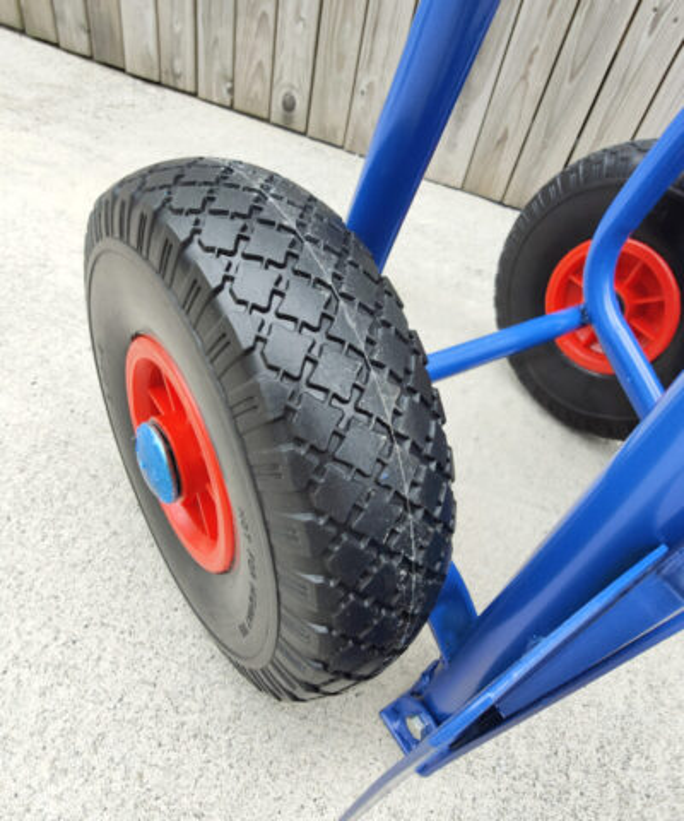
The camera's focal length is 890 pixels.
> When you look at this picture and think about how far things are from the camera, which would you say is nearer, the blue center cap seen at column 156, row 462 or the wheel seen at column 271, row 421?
The wheel
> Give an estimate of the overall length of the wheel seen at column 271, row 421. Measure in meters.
~0.225 m
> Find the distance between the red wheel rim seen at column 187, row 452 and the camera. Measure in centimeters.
~42.2 cm
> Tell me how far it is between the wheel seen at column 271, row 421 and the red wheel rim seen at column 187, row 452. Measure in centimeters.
~9.5 cm
